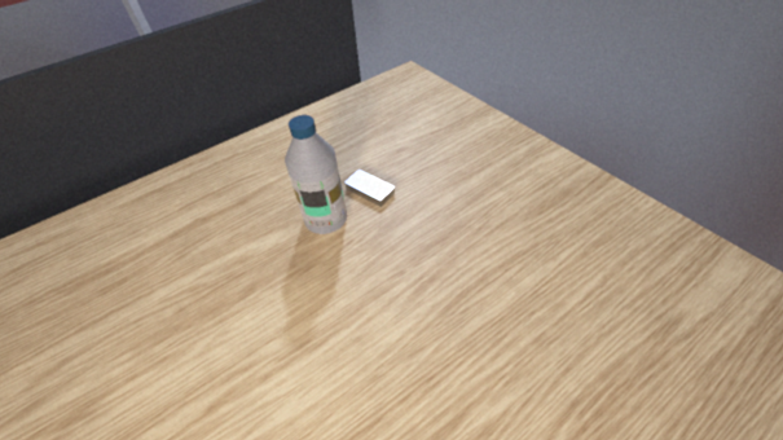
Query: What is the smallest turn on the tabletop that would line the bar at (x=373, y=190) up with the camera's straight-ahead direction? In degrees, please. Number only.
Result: 50
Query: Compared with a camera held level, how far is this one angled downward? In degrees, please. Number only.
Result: 48
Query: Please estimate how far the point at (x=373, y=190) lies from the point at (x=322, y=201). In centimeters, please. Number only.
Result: 10.1
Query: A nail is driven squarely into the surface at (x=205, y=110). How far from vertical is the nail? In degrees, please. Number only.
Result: 90
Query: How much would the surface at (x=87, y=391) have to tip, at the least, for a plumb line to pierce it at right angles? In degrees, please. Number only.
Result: 0
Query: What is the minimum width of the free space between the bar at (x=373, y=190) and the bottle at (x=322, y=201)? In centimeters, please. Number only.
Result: 3.0
